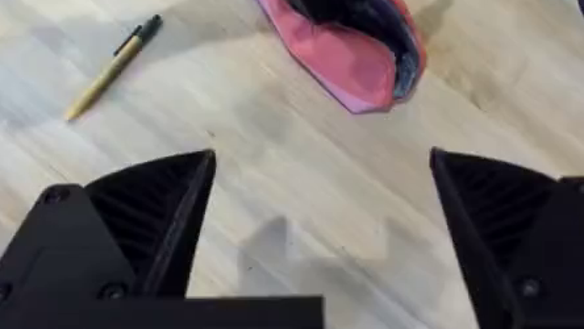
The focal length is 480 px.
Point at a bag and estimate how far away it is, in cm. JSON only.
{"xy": [342, 54], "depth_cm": 48.2}
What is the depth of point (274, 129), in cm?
52.1
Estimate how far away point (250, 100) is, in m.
0.525
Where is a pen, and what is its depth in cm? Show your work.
Location: (115, 69)
Endpoints: (67, 120), (159, 15)
Size in the image = √((159 - 67)² + (120 - 15)²) = 140 px
True size ≈ 14.7 cm
Distance = focal length · true size / size in the image = 480 · 14.7 / 140 = 50.4 cm
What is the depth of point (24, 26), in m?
0.521
